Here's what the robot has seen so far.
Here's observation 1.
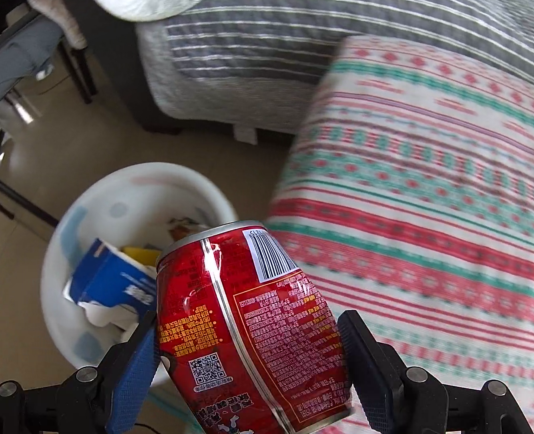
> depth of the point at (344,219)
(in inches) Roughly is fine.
7 inches
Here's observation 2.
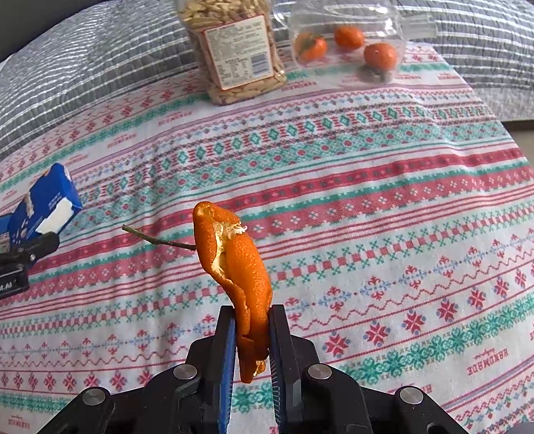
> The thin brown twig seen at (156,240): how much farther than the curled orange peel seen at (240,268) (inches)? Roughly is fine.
5 inches
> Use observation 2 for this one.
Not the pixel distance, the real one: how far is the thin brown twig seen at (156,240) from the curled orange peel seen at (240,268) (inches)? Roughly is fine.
6 inches
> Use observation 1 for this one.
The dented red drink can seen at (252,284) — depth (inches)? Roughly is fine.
4 inches
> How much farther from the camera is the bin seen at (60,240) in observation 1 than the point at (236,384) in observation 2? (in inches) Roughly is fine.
2 inches
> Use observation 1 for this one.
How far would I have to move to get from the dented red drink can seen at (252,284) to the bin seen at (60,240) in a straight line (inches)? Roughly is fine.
9 inches
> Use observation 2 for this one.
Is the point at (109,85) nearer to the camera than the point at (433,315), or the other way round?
The point at (433,315)
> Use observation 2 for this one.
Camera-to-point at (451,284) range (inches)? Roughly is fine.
7 inches
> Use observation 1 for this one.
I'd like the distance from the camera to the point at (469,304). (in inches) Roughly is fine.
5 inches
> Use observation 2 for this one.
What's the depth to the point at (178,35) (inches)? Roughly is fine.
14 inches
